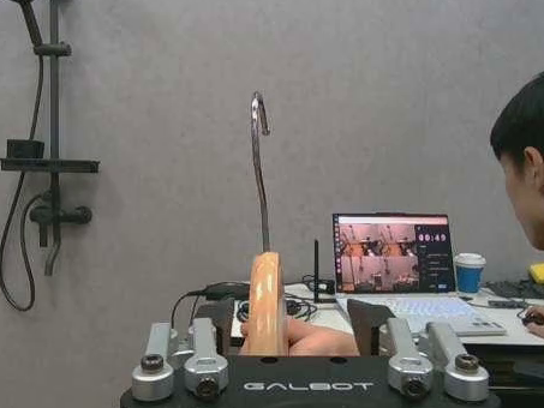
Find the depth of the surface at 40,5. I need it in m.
Roughly 1.50 meters
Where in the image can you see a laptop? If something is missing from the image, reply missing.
395,258
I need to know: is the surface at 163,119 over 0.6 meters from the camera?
Yes
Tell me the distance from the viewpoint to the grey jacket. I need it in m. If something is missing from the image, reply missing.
missing
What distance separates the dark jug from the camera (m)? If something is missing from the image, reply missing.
missing
